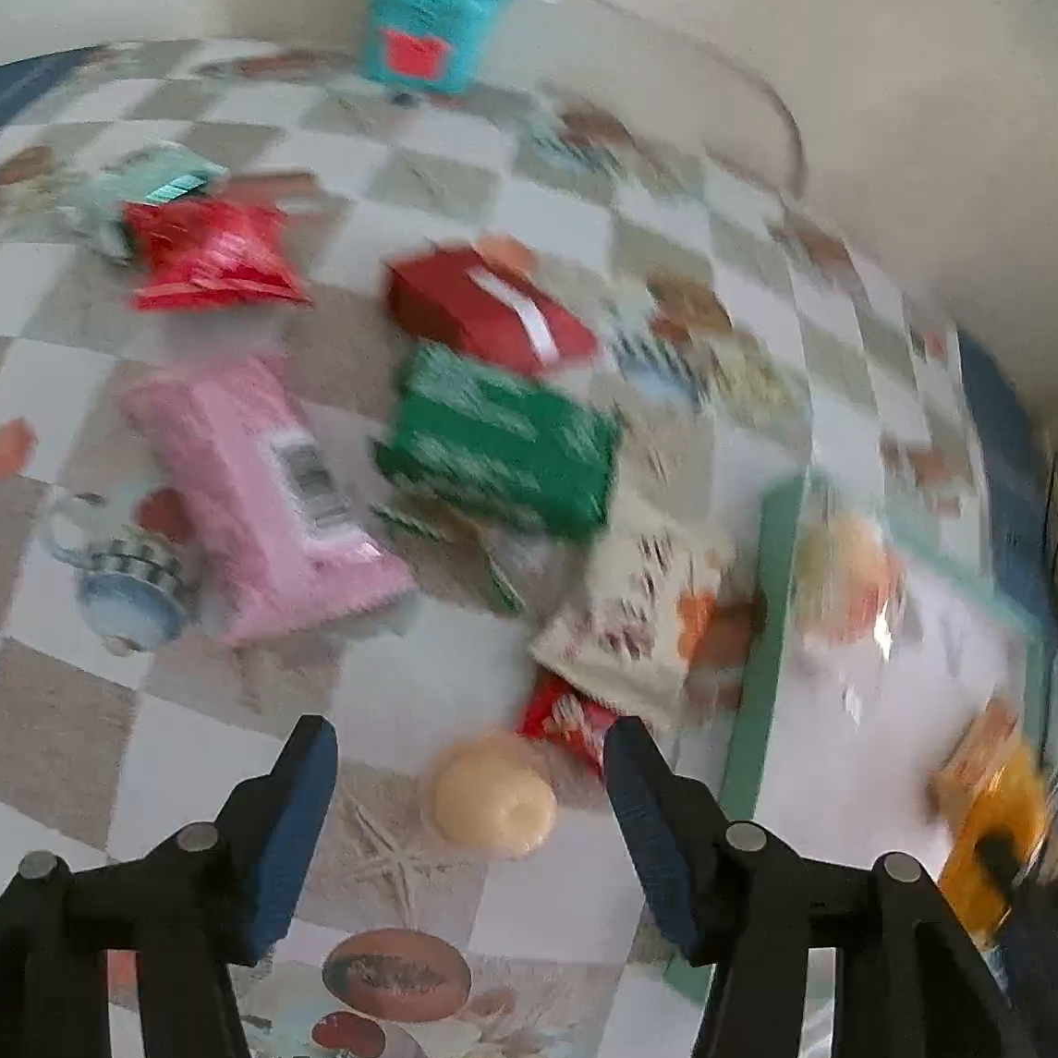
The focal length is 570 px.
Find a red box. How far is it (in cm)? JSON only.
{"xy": [445, 295], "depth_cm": 19.1}
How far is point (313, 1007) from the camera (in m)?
0.155
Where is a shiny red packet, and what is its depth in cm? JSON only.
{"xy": [203, 249], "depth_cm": 16.9}
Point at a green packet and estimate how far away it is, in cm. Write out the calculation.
Pixel: (480, 437)
Edges: (397, 409), (609, 485)
Size in pixels = √((609 - 397)² + (485 - 409)²) = 225 px
Physical size ≈ 7.0 cm
Distance from the camera = focal length × physical size / size in pixels = 570 × 7.0 / 225 = 17.7 cm
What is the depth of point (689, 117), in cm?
29.8
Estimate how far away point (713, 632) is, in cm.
22.0
